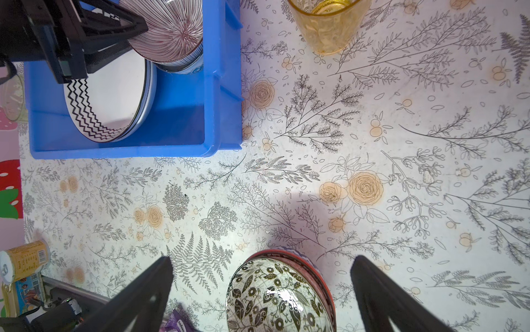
[request] Q: in the gripper frame, how should the end effector translate to align with the amber tumbler at <328, 20>? Reply in plain English.
[reply] In its own frame, the gripper should go toward the amber tumbler at <328, 20> by 6 cm to the right and 12 cm up.
[request] How far is the blue plastic bin at <192, 125> laterally from where the fingertips are? Reply in plain English.
[reply] To be in line with the blue plastic bin at <192, 125>, the fingertips should slide 11 cm to the left.
[request] Tell me how much farther the gripper must advance to line up with the blue plastic bin at <192, 125>. Reply in plain English.
[reply] The gripper's remaining advance to be level with the blue plastic bin at <192, 125> is 24 cm.
[request] How far is the amber tumbler at <328, 20> beyond where the jaws currently end, along the gripper axis? Reply in plain English.
[reply] The along-axis distance from the fingertips to the amber tumbler at <328, 20> works out to 13 cm.
